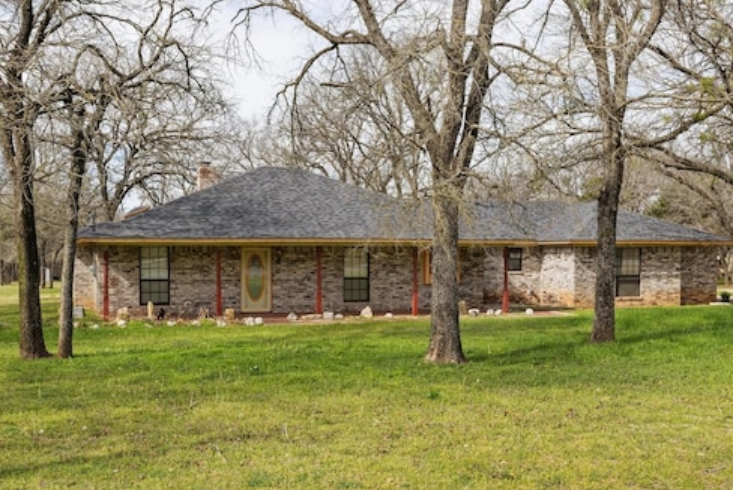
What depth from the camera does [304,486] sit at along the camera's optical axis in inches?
221

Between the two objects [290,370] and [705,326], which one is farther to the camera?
[705,326]

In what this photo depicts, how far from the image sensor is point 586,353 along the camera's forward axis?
505 inches

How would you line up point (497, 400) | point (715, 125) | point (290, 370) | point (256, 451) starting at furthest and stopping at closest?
1. point (715, 125)
2. point (290, 370)
3. point (497, 400)
4. point (256, 451)

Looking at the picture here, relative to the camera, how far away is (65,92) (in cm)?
882

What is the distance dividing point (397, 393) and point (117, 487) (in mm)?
4566

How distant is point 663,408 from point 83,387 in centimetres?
808

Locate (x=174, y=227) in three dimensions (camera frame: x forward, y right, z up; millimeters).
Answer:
(21394, -5945, 533)

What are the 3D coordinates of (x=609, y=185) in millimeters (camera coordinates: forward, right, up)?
(14023, 5022, 1227)

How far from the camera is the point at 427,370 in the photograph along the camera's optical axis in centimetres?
1125

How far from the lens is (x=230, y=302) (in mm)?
22366

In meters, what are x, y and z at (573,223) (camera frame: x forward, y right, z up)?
(26.45, 8.06, 0.85)

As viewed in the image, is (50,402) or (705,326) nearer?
(50,402)

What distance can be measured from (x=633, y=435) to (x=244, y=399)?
4.91 m

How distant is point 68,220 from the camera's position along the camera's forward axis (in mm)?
12926

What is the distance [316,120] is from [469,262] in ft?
28.9

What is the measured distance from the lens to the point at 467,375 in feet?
35.4

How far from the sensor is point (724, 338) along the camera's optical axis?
46.9ft

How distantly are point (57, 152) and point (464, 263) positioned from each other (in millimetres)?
15548

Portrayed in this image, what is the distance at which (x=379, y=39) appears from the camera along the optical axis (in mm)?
11745

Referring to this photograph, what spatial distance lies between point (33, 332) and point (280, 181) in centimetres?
1388

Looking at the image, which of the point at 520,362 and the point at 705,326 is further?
the point at 705,326

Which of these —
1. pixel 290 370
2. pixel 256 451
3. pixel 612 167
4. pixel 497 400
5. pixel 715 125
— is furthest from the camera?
pixel 715 125
